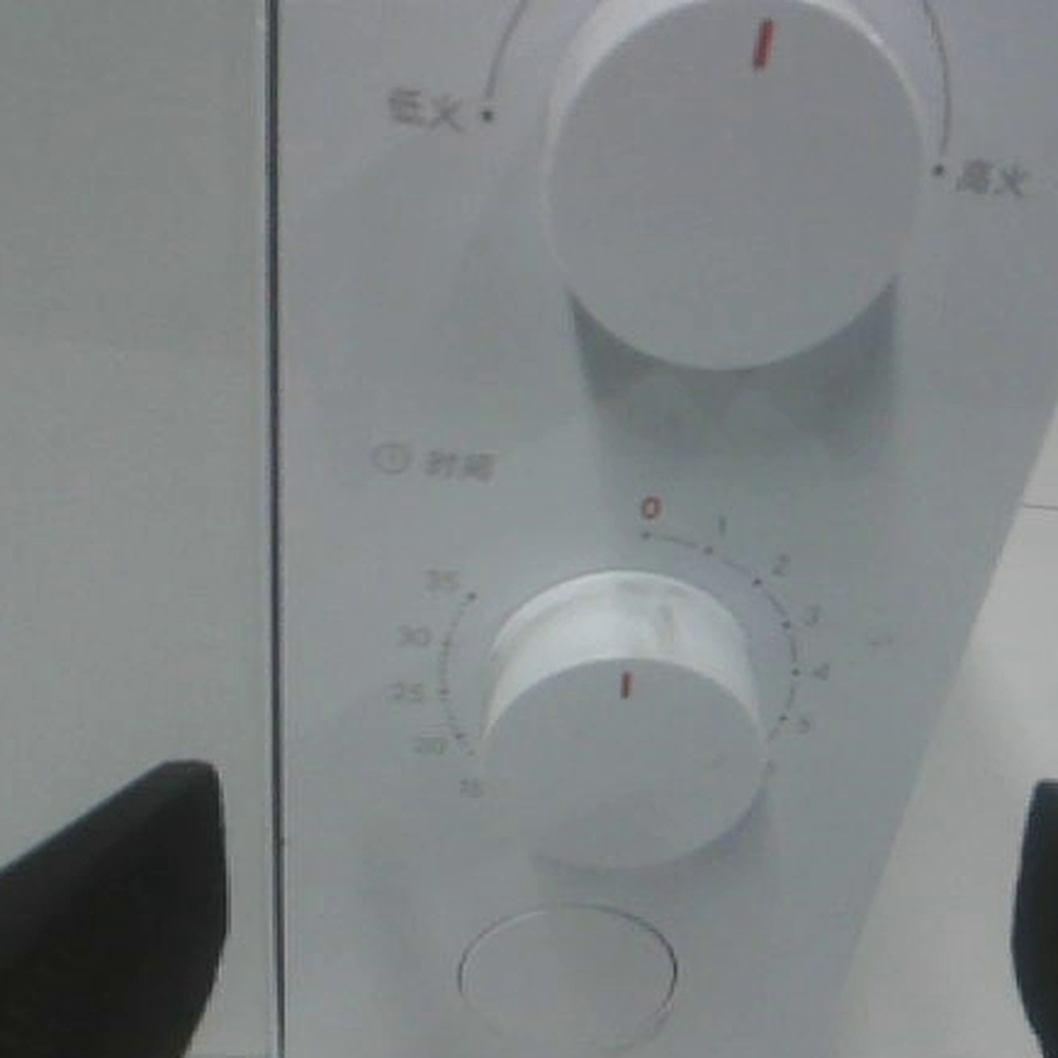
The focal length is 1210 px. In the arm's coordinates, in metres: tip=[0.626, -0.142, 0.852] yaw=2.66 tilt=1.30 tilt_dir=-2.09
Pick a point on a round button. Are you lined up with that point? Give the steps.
Round button: pixel (567, 981)
Spot straight below the gripper: below the picture
Gap right in the picture ≈ 0.001 m
Gap up in the picture ≈ 0.037 m
Picture right, in the arm's axes = (cos(yaw), sin(yaw)) = (cos(2.66), sin(2.66)) = (-0.886, 0.463)
Picture up, in the arm's axes = (-sin(yaw), cos(yaw)) = (-0.463, -0.886)
Move = gap right × picture right + gap up × picture up = 0.001 × (-0.886, 0.463) + 0.037 × (-0.463, -0.886) = (-0.018, -0.032) m
Goal = tip + move = (0.626, -0.142) + (-0.018, -0.032) = (0.608, -0.174) m
Length of the move = √((-0.018)² + (-0.032)²) = 0.037 m
Lined up (within 0.02 m)? 0.037 ≥ 0.02, so no
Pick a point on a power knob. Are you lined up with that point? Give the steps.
Power knob: pixel (733, 171)
Spot straight below the gripper: below the picture
Gap right in the picture ≈ 0.001 m
Gap up in the picture ≈ 0.035 m
Picture right, in the arm's axes = (cos(yaw), sin(yaw)) = (cos(2.66), sin(2.66)) = (-0.886, 0.463)
Picture up, in the arm's axes = (-sin(yaw), cos(yaw)) = (-0.463, -0.886)
Move = gap right × picture right + gap up × picture up = 0.001 × (-0.886, 0.463) + 0.035 × (-0.463, -0.886) = (-0.017, -0.031) m
Goal = tip + move = (0.626, -0.142) + (-0.017, -0.031) = (0.609, -0.173) m
Length of the move = √((-0.017)² + (-0.031)²) = 0.035 m
Lined up (within 0.02 m)? 0.035 ≥ 0.02, so no
